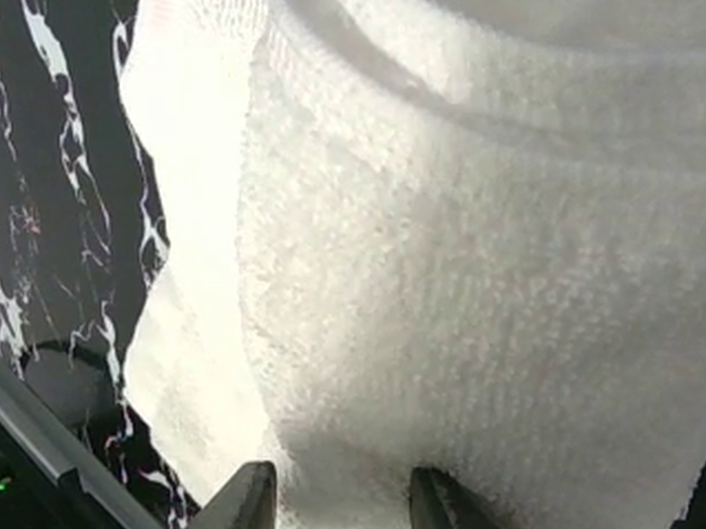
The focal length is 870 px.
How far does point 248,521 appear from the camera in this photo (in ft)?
0.369

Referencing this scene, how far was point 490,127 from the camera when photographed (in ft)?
0.340

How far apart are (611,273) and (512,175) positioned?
0.017 metres

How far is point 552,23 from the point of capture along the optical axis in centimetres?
10.7

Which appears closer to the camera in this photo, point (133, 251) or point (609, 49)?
point (609, 49)

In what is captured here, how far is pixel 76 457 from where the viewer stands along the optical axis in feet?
1.308

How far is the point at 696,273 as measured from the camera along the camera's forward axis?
0.103 m

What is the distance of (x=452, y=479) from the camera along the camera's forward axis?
13.1cm

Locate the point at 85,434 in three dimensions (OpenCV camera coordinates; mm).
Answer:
(-116, 74, 370)

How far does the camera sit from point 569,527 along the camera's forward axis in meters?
0.128

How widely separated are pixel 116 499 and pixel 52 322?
0.085m

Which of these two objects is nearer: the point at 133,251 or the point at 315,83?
the point at 315,83

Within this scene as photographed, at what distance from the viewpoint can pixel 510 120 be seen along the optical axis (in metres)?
0.104

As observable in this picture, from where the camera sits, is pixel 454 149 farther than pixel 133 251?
No

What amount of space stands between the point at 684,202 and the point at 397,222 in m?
0.034

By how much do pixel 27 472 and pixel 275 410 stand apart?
0.337 m

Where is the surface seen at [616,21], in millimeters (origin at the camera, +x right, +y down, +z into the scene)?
(32, -29, 108)
